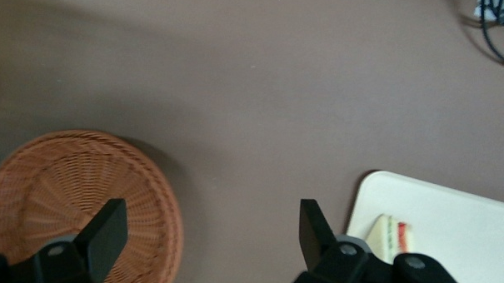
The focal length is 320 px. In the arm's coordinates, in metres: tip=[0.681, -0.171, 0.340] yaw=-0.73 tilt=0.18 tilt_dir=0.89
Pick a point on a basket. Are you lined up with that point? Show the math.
Basket: pixel (55, 189)
Spot straight below the gripper: (232, 139)
Offset right in the picture ≈ -0.270 m
Offset up in the picture ≈ -0.074 m
Picture right, in the arm's axes = (cos(yaw), sin(yaw)) = (cos(-0.73), sin(-0.73)) = (0.745, -0.667)
Picture up, in the arm's axes = (-sin(yaw), cos(yaw)) = (0.667, 0.745)
Move = offset right · picture right + offset up · picture up = -0.270 · (0.745, -0.667) + (-0.074) · (0.667, 0.745) = (-0.251, 0.125) m
Goal = tip + move = (0.681, -0.171) + (-0.251, 0.125) = (0.430, -0.046) m
Length of the move = √((-0.251)² + 0.125²) = 0.280 m
Lined up (within 0.02 m)? 0.280 ≥ 0.02, so no
